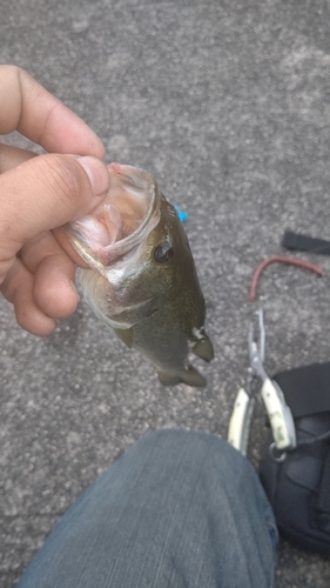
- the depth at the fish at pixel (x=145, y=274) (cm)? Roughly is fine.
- Somewhere near 37 centimeters.
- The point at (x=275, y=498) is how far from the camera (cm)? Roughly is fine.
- Depth: 52 centimeters.
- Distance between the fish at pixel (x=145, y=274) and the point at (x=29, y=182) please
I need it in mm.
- It's about 70 millimeters.
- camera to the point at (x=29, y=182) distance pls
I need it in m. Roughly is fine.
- Around 0.33 meters.
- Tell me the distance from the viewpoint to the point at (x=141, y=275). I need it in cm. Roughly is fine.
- Maybe 37 centimeters.
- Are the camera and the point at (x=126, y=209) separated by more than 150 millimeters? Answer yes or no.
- Yes
